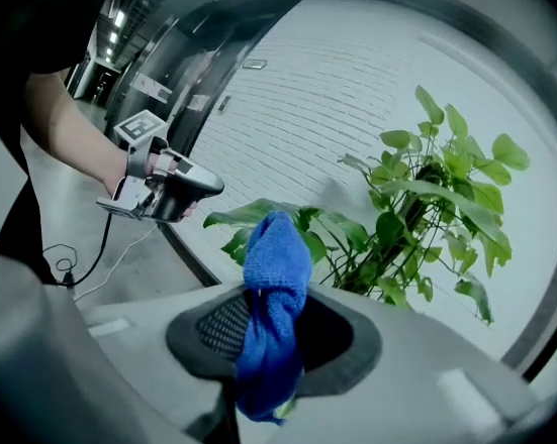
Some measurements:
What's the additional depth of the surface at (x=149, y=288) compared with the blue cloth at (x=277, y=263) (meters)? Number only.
0.787
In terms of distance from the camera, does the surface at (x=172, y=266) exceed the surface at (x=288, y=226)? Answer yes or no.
Yes.
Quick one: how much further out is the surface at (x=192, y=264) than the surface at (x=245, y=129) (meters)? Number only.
0.256
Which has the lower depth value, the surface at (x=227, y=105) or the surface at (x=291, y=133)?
surface at (x=291, y=133)
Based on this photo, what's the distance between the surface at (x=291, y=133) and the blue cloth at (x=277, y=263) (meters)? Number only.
0.985
